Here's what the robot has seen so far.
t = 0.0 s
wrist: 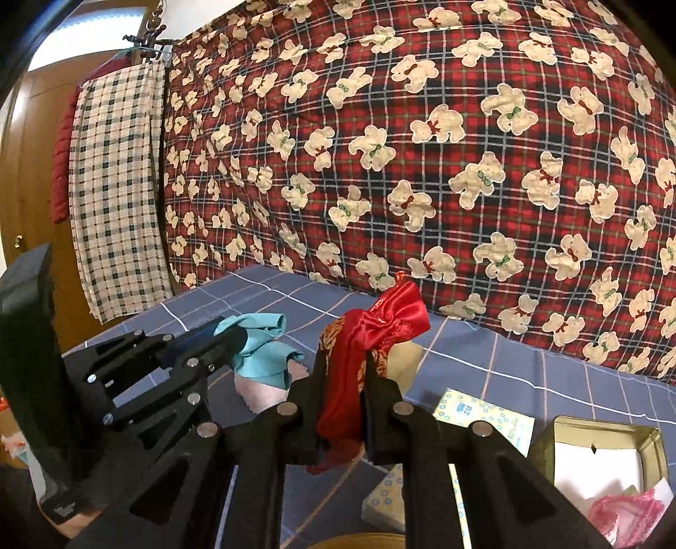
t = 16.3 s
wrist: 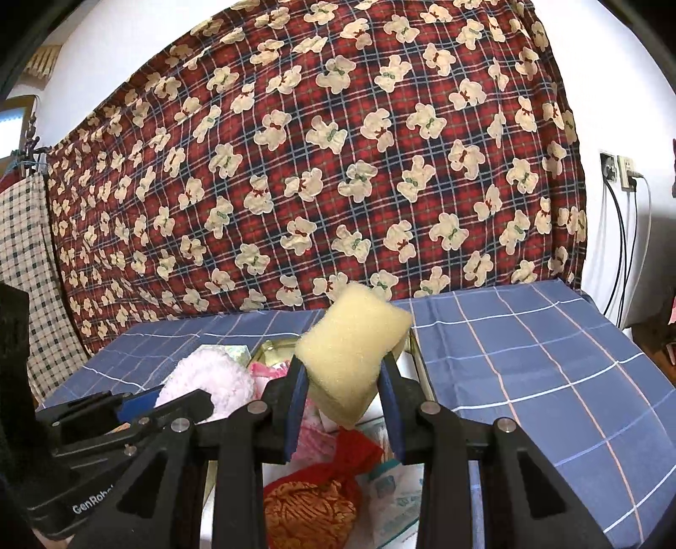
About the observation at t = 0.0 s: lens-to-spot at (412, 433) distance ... 65 millimeters
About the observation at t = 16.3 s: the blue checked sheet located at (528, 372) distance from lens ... 241 millimeters
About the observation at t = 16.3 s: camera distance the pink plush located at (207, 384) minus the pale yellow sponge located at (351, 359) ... 24 millimeters
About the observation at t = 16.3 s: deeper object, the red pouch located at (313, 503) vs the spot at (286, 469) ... the spot at (286, 469)
